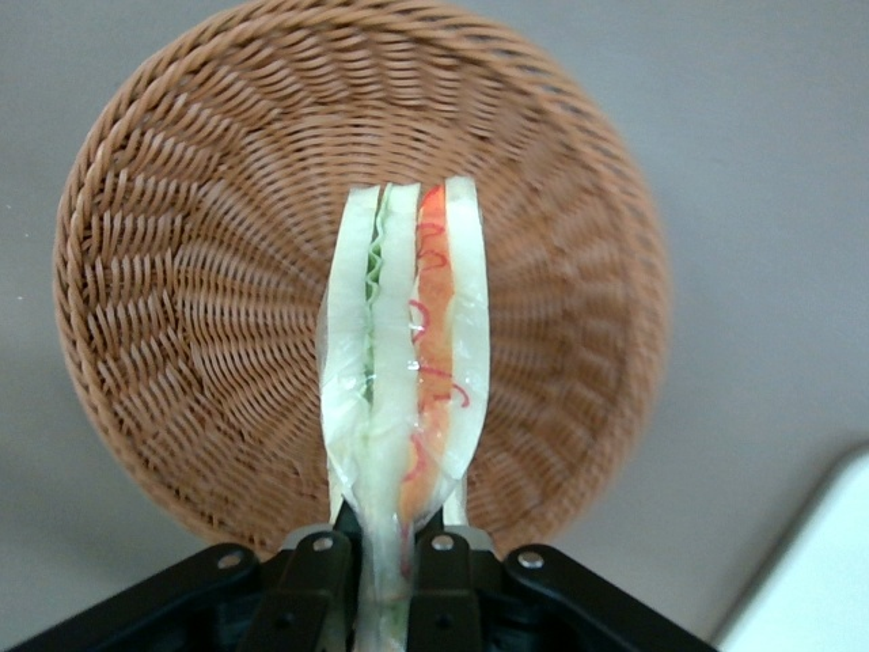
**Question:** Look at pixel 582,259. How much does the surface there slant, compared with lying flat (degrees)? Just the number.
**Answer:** 60

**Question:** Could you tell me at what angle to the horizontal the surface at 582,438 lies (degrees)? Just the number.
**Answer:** 64

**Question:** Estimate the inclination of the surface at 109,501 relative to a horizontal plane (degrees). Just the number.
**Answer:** 0

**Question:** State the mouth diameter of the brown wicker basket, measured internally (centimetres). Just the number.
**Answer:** 26.5

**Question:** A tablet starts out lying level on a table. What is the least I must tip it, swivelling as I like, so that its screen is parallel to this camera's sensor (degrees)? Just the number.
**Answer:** 14

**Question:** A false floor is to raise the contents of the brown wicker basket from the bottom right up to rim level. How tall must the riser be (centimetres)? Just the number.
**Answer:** 4.8

